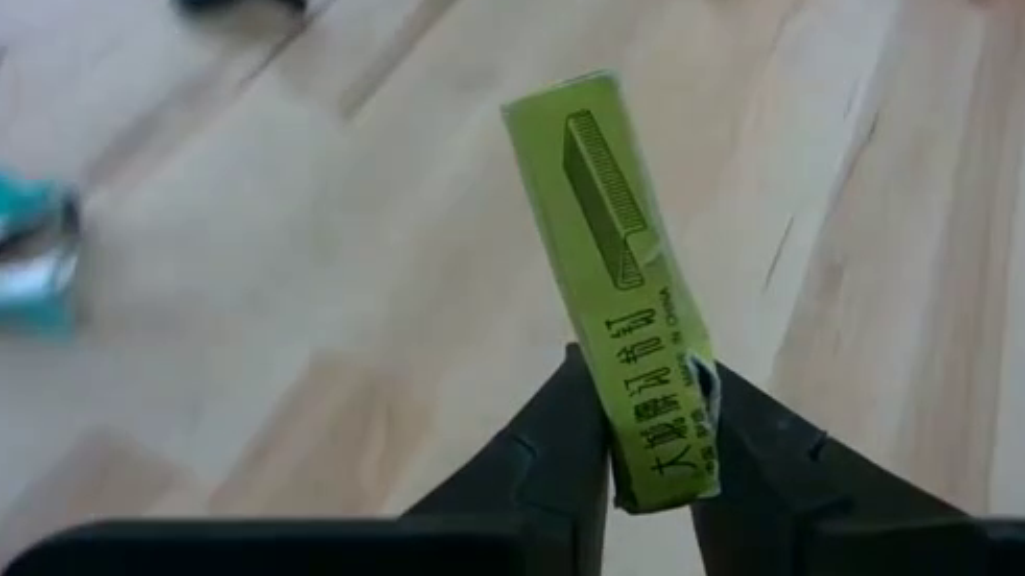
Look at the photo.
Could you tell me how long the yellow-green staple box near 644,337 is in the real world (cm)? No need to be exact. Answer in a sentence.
The overall length of the yellow-green staple box near 644,337 works out to 5 cm.

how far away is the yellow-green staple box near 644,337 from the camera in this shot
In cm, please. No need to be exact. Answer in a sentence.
The depth of the yellow-green staple box near 644,337 is 8 cm.

